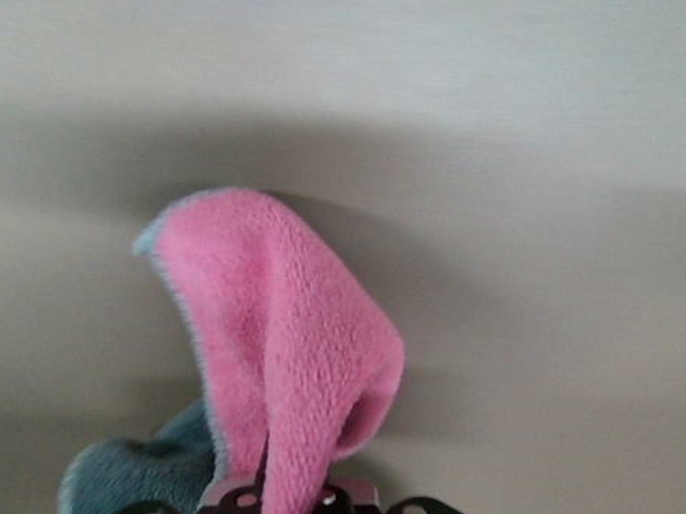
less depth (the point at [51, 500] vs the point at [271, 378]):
The point at [271, 378]
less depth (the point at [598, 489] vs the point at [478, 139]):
The point at [478, 139]
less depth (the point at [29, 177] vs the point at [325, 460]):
The point at [325, 460]
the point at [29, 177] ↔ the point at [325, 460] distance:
13 centimeters
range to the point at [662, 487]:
19 centimeters
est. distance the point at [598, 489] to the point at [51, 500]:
19 centimeters
